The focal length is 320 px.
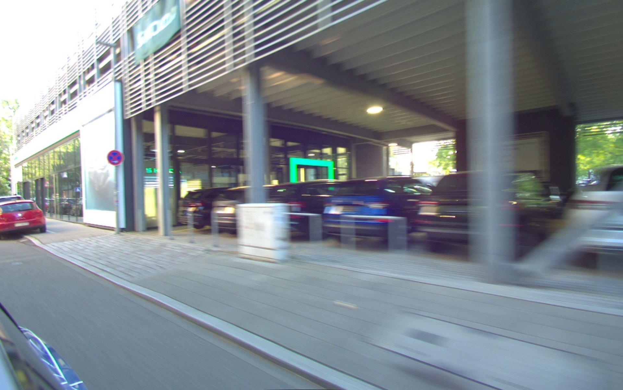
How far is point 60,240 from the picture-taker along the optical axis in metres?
11.6

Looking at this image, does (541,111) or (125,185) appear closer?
(125,185)

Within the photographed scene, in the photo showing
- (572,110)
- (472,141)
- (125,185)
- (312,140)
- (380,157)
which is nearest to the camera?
(125,185)

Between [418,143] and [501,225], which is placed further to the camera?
[418,143]

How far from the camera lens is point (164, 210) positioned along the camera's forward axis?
11435 mm

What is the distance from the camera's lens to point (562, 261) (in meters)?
5.46

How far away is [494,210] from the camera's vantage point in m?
5.20

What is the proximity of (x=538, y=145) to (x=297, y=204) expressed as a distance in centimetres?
1492

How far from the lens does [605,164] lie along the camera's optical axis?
4.91 meters

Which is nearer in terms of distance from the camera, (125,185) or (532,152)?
(125,185)

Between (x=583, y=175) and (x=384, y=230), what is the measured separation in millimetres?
3314

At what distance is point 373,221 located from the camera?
6747mm

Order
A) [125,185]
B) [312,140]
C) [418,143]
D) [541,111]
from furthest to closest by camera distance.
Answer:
[418,143] > [312,140] > [541,111] > [125,185]

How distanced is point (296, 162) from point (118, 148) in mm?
9420

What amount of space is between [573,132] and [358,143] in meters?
12.2

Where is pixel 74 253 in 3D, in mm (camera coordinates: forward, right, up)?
(8719, -6244, -1566)

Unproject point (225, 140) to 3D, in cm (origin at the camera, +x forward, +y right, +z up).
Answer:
(2406, -602, 387)

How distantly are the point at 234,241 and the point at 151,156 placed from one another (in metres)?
6.75

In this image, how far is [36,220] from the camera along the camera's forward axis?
13189 millimetres

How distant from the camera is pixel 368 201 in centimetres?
683

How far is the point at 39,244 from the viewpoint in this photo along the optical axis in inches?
428

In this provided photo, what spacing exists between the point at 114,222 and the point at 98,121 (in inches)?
185

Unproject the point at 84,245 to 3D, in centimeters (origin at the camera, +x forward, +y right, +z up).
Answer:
(1028, -706, -160)
